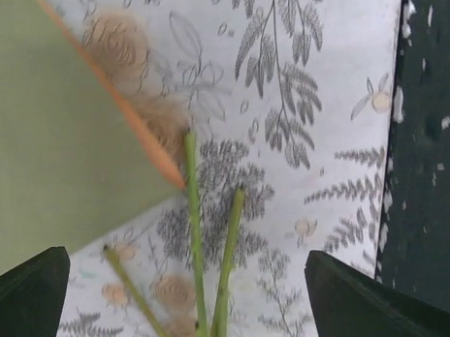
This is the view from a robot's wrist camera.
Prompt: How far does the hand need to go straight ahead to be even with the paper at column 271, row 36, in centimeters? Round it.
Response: 8 centimetres

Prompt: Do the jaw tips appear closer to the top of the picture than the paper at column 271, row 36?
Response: no

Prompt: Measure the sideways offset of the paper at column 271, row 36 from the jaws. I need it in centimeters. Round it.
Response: 3 centimetres right

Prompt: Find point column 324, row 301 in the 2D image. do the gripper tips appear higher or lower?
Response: higher

